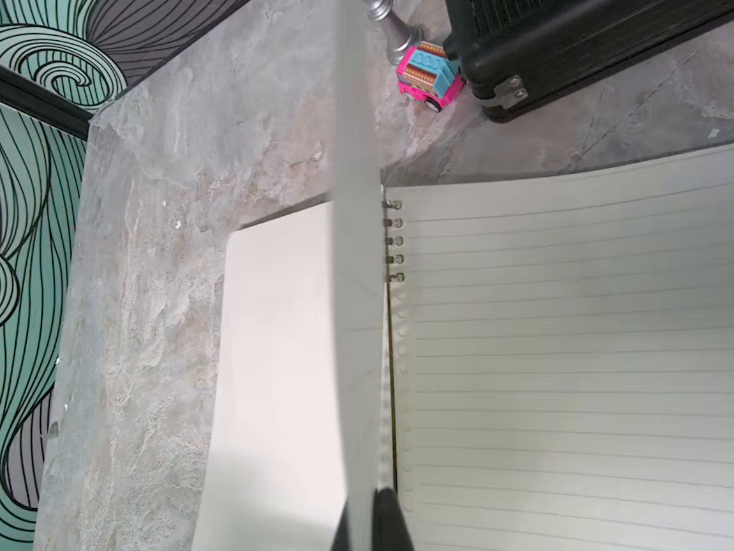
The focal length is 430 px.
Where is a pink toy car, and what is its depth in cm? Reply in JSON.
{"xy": [428, 78], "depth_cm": 27.5}
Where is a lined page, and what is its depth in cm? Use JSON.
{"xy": [616, 483], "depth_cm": 20.4}
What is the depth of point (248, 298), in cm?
35.5
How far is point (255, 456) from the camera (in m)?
0.311
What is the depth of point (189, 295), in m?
0.397
